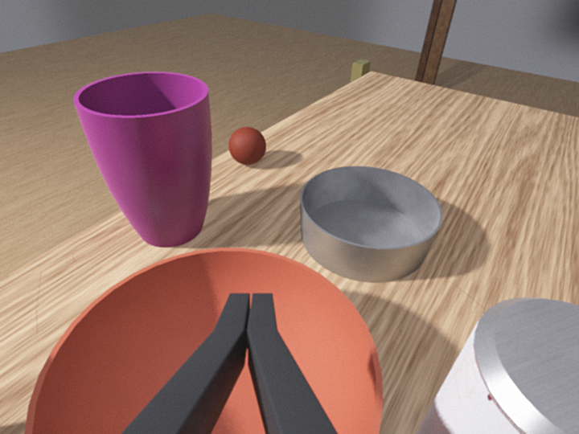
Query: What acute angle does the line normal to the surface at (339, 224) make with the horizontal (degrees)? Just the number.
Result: 90
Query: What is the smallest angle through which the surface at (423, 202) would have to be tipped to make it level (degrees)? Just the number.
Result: 86
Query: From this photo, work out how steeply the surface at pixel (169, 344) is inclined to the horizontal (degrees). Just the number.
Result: 37
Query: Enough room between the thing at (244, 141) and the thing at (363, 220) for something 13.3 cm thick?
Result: No.
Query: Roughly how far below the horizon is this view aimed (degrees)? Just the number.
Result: 38
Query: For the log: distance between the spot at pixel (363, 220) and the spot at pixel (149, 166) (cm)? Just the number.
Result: 19.8
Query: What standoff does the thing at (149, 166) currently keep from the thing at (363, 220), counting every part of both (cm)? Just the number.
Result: 7.6
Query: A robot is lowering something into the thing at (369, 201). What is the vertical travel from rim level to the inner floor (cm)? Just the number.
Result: 3.7
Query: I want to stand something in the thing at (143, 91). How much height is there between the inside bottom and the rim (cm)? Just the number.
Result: 12.2
